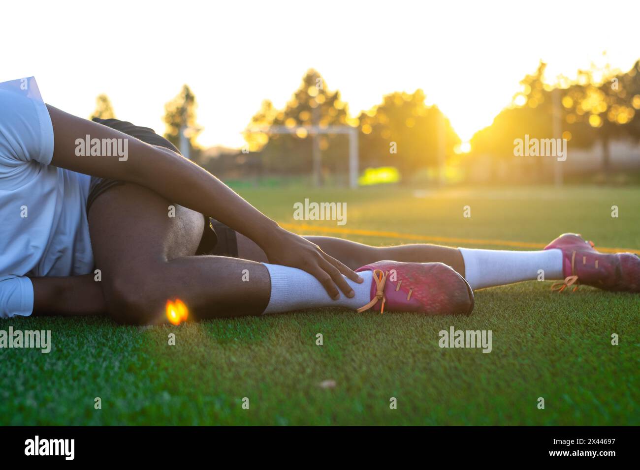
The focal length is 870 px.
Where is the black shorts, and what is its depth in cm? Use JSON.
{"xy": [211, 226], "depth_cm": 196.6}
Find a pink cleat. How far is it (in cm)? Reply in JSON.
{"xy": [418, 288], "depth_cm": 176.3}
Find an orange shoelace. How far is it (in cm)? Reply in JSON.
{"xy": [381, 290], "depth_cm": 177.2}
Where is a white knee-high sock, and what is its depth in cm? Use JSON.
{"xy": [309, 291], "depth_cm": 175.2}
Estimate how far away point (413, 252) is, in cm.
202.6
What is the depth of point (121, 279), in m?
1.670
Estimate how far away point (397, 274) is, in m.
1.778
